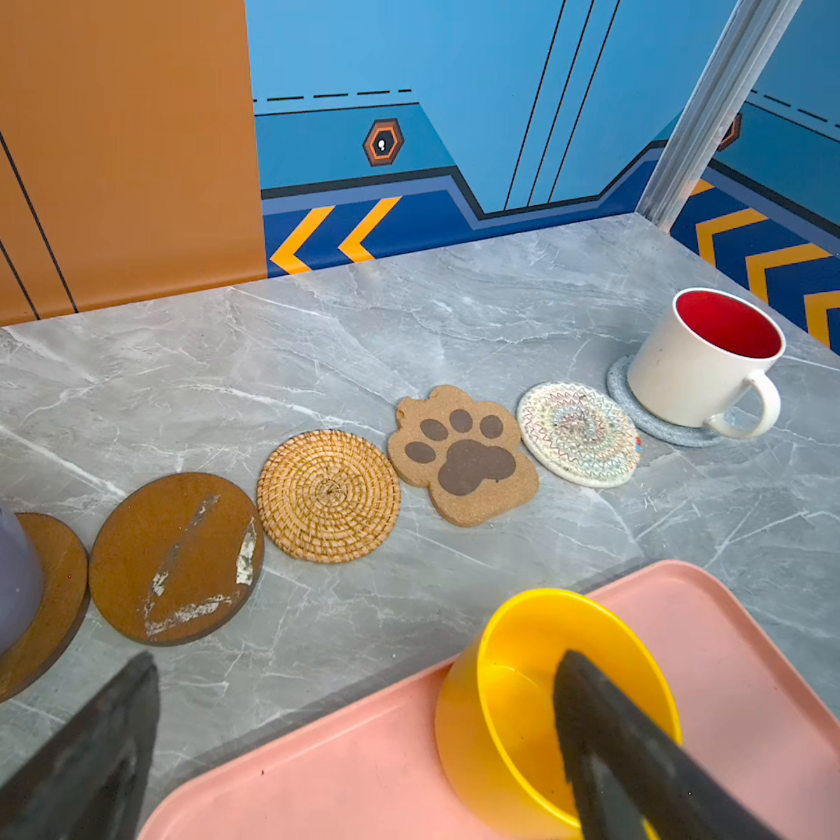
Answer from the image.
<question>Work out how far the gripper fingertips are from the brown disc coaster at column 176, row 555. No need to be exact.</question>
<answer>244 millimeters.</answer>
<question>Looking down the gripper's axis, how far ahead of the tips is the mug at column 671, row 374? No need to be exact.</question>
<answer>Still 294 millimeters.</answer>
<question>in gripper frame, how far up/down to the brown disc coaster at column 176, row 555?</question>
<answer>Go 127 millimeters down.</answer>
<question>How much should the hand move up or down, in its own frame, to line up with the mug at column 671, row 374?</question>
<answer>The gripper should go 60 millimeters down.</answer>
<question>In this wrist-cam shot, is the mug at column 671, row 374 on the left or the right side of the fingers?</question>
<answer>For the mug at column 671, row 374, it's right.</answer>
